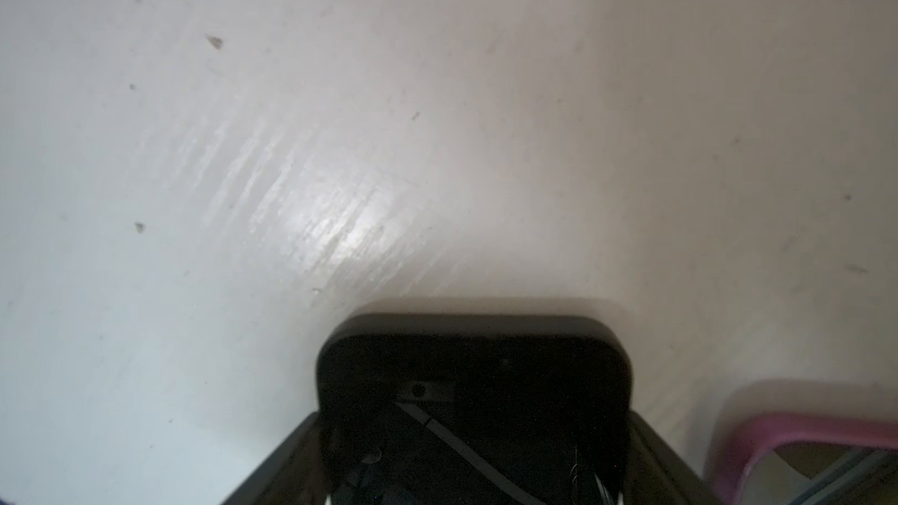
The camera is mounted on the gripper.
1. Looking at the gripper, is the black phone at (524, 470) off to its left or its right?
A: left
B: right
B
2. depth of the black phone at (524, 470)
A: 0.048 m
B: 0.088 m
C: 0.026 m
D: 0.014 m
B
